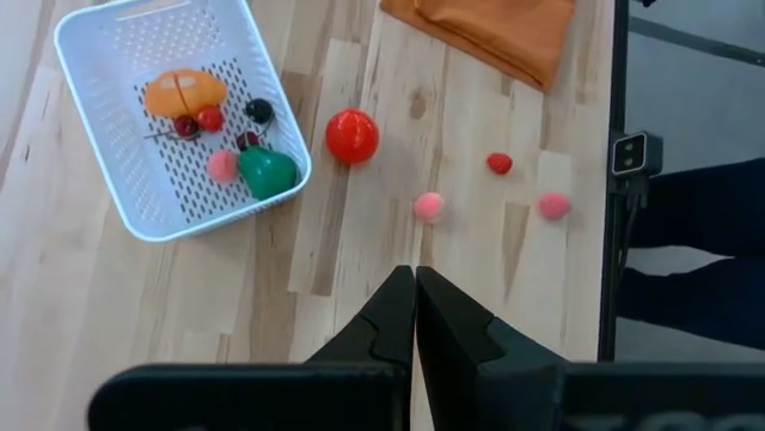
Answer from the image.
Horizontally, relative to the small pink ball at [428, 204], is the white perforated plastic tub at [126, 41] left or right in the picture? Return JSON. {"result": "left"}
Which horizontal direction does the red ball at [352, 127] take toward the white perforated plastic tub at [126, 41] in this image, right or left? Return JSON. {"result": "left"}
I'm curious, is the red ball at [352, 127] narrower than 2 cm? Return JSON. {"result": false}
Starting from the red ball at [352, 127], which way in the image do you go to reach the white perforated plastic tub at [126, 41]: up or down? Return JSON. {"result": "up"}
